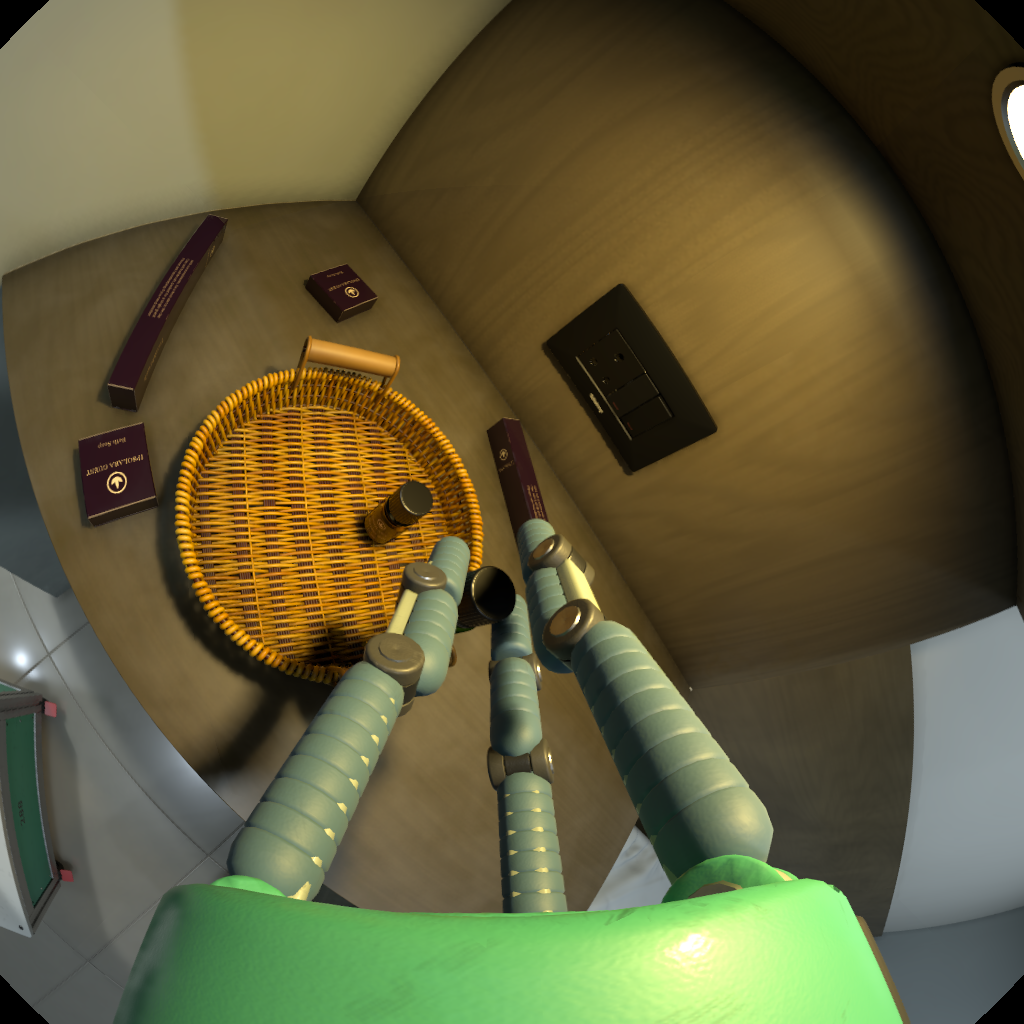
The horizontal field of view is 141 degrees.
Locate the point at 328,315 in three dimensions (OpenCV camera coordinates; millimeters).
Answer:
(-162, -173, 314)

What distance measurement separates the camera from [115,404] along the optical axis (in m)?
0.17

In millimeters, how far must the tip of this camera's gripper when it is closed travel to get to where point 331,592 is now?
137

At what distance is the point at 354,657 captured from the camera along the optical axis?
0.777 feet

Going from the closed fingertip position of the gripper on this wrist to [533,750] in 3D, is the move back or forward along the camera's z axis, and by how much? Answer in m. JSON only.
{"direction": "back", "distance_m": 0.059}

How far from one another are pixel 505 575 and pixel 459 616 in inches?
0.96

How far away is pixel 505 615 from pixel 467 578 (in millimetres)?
20

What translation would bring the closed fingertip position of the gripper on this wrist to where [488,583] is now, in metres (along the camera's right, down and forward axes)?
(-0.004, 0.000, -0.008)

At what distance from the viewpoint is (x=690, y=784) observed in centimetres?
4.2

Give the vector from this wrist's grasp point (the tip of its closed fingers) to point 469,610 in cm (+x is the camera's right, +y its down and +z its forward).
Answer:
(-1.1, 1.0, -1.1)

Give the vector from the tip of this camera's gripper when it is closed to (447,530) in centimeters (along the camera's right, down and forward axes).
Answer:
(-4.4, -1.3, 15.2)

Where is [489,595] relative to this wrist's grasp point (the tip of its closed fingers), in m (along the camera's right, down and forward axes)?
(-0.003, 0.004, -0.009)

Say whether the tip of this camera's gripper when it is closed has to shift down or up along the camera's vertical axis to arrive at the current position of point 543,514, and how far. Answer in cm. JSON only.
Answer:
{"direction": "up", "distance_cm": 2.5}

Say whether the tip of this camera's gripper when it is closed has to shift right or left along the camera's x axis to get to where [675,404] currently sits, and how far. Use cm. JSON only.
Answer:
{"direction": "right", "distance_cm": 14.2}

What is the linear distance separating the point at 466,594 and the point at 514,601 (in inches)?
0.82

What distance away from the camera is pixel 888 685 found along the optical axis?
1.009ft

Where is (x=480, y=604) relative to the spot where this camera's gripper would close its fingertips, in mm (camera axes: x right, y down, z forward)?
(-6, 7, -13)

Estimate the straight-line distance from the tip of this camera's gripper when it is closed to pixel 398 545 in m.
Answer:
0.15

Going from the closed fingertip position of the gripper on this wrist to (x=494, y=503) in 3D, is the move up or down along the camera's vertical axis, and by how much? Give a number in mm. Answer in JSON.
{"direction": "up", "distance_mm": 35}

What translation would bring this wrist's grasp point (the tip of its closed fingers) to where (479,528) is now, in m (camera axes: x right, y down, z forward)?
(-0.018, -0.016, 0.127)
